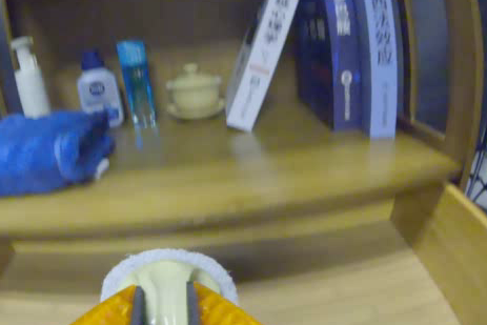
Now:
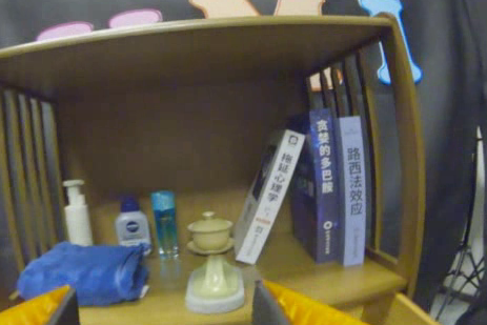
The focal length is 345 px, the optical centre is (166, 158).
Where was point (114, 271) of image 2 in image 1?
[53, 140]
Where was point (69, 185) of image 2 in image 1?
[17, 47]
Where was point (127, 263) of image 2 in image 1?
[73, 128]
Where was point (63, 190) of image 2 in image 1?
[13, 57]
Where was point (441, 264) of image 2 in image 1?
hidden
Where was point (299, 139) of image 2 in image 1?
out of view
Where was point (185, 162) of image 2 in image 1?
[161, 15]
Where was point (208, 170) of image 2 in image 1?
[191, 24]
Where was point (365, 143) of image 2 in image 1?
out of view
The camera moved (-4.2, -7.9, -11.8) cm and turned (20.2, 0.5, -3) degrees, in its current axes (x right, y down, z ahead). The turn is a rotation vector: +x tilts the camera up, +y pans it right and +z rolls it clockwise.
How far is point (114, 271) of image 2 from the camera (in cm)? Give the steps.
Match in image 1: (53, 140)
Lens distortion: too large to triangulate
Depth ≈ 41.9 cm
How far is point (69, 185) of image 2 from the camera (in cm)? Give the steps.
Match in image 1: (17, 47)
Lens distortion: too large to triangulate
Depth ≈ 59.6 cm
